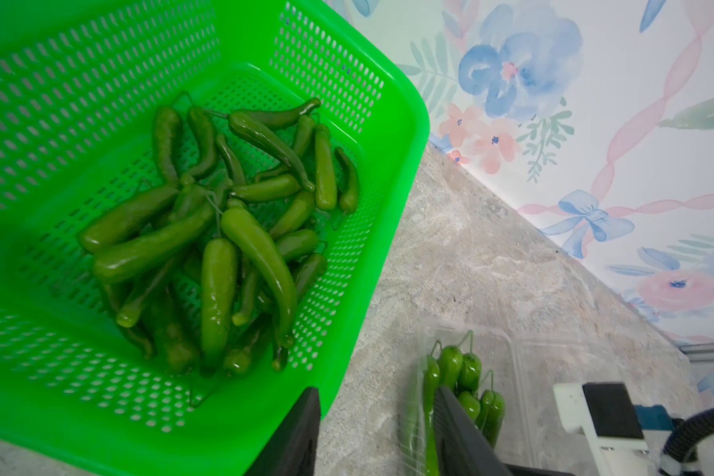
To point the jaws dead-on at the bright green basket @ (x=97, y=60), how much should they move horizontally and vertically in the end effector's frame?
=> 20.3cm left, then 11.2cm up
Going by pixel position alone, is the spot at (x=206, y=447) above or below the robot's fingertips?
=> below
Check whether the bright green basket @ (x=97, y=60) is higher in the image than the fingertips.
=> yes
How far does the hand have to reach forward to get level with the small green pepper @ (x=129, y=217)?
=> 10.8cm
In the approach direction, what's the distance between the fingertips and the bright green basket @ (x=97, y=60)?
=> 16.8cm
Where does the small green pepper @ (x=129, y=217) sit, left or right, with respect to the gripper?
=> left
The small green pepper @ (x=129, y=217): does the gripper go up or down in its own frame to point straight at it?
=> up
